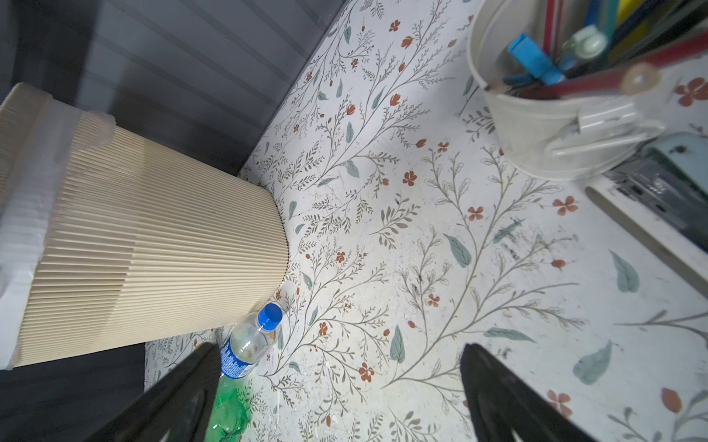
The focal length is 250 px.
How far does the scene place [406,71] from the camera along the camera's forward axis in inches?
12.39

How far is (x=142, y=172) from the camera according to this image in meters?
0.28

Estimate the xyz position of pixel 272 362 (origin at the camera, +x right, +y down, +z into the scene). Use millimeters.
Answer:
(-104, 208, 375)

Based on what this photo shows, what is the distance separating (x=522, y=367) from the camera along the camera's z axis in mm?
190

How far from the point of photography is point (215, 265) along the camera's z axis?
0.30 m

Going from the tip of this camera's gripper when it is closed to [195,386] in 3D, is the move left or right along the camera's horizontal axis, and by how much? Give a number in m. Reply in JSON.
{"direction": "left", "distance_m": 0.045}

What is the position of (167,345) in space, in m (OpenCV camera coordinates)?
(-0.448, 0.316, 0.642)

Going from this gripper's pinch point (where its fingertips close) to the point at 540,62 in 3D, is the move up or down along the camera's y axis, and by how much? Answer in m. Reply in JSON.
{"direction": "up", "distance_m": 0.136}

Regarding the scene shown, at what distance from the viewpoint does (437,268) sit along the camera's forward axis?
0.800 ft

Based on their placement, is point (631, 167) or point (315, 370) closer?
point (631, 167)

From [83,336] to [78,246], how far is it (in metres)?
0.11

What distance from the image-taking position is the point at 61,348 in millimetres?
252

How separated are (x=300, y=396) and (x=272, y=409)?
6.5 centimetres

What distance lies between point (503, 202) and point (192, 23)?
49.5cm

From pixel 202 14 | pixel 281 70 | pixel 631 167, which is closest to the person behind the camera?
pixel 631 167

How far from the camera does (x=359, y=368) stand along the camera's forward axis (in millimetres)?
278

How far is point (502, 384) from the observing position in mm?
72

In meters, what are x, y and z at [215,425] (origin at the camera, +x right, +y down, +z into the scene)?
(-0.176, 0.278, 0.348)

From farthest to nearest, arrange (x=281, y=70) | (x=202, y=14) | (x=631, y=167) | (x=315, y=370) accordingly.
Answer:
(x=281, y=70)
(x=202, y=14)
(x=315, y=370)
(x=631, y=167)

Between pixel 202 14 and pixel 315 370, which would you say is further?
pixel 202 14

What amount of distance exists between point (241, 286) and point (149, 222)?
134 millimetres

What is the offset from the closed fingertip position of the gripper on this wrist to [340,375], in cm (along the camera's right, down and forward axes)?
(0.0, 12.7, 19.9)

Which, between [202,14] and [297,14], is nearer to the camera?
[202,14]

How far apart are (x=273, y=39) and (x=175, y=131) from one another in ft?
0.83

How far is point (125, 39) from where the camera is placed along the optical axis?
1.215 feet

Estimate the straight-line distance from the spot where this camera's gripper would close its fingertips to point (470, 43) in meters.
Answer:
0.17

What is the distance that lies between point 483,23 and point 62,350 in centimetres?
45.5
